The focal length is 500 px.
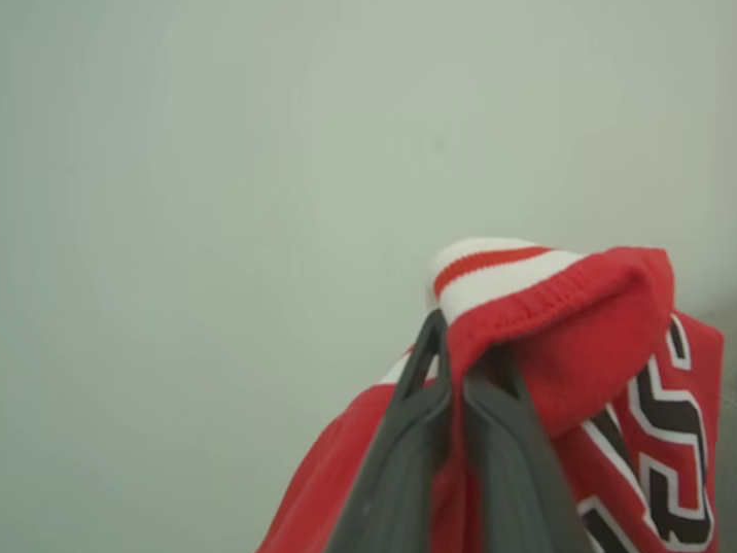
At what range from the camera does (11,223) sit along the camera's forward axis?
1.639 feet

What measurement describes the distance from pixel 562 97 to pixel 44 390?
66.8cm

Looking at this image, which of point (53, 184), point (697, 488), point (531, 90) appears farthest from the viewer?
point (531, 90)

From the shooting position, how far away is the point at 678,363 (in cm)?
12.3

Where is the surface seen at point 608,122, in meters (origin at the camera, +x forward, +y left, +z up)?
(0.640, -0.325, 0.211)

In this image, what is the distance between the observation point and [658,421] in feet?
0.394

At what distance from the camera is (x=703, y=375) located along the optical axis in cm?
12.7

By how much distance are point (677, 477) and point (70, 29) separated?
0.555 m

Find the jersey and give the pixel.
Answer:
(586, 326)

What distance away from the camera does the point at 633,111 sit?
64.6cm

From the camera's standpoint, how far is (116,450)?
22.70 inches

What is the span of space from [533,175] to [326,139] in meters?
0.269

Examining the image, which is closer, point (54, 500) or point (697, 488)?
point (697, 488)

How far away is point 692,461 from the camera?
121 mm

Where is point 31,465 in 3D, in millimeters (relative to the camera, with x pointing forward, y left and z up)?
(556, 348, -198)

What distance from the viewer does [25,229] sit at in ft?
1.650

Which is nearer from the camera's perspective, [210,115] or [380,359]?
[210,115]

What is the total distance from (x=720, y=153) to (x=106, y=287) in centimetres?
84.8
